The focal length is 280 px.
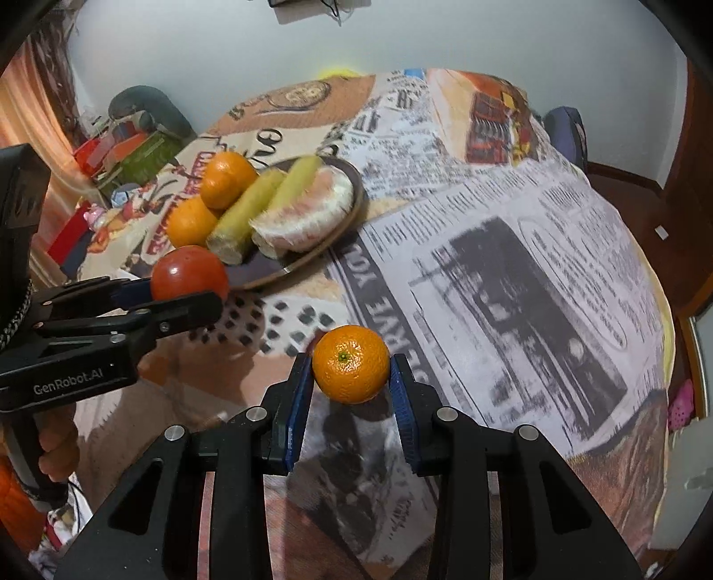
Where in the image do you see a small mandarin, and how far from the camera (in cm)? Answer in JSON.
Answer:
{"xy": [351, 364], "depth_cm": 10.4}

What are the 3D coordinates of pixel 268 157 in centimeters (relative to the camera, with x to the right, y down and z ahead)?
(-12.2, -21.1, 37.1)

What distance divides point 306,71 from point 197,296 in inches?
52.33

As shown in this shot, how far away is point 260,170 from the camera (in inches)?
11.72

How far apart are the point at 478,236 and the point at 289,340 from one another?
0.521 feet

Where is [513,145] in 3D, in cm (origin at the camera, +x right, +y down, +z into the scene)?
(20.8, -18.9, 26.3)

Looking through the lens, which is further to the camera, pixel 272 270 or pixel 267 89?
pixel 267 89

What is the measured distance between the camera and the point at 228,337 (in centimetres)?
18.5

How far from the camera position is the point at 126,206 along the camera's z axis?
1.059ft

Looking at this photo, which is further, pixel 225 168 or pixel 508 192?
pixel 225 168

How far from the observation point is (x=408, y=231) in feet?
0.70

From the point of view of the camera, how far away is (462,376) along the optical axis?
0.14 m

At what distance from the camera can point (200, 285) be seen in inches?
5.47

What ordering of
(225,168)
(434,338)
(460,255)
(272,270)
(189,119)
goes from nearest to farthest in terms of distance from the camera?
(434,338) → (460,255) → (272,270) → (225,168) → (189,119)

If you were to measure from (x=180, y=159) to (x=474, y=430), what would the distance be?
54.5cm

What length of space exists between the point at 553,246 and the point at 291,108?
19.50 inches

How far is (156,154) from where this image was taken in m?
1.10

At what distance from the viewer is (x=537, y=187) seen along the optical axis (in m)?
0.21
